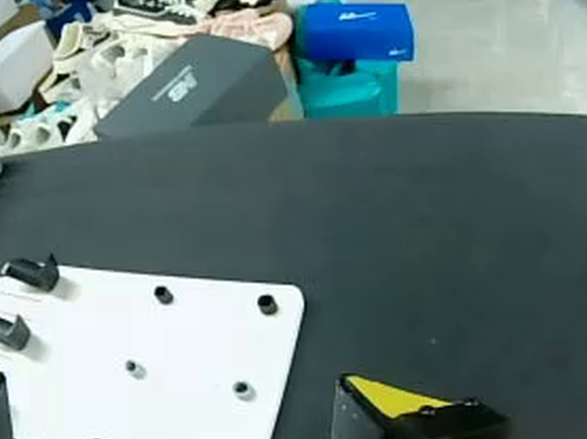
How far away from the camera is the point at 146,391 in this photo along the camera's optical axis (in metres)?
0.269

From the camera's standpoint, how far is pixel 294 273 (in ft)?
1.052

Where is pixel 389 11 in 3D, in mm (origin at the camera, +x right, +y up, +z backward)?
(322, 615, -1233)

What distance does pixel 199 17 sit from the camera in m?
1.104

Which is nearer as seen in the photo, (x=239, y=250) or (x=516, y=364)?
(x=516, y=364)

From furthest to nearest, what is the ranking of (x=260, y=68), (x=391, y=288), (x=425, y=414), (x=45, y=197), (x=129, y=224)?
(x=260, y=68)
(x=45, y=197)
(x=129, y=224)
(x=391, y=288)
(x=425, y=414)

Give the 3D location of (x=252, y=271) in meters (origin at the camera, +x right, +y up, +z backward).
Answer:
(-0.030, -0.038, -0.329)

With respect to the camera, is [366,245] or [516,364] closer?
[516,364]

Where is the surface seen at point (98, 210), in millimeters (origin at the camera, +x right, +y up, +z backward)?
(-194, 10, -414)

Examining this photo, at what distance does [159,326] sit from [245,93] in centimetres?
57.2

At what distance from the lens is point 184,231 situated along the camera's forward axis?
370 mm

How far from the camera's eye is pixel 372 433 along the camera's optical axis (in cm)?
9.4

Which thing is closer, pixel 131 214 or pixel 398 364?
pixel 398 364

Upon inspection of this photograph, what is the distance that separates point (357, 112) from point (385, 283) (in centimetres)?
97.0

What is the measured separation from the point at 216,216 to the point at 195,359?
13.4cm

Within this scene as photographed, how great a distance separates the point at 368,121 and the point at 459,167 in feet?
0.335

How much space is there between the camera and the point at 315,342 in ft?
0.928

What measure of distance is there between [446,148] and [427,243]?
101 mm

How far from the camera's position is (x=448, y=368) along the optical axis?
25.3 centimetres

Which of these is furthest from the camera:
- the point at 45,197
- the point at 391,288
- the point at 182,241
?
the point at 45,197

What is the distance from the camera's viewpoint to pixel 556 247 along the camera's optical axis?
0.940 ft

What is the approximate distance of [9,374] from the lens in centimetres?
29.2

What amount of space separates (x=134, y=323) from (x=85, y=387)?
6.0 cm
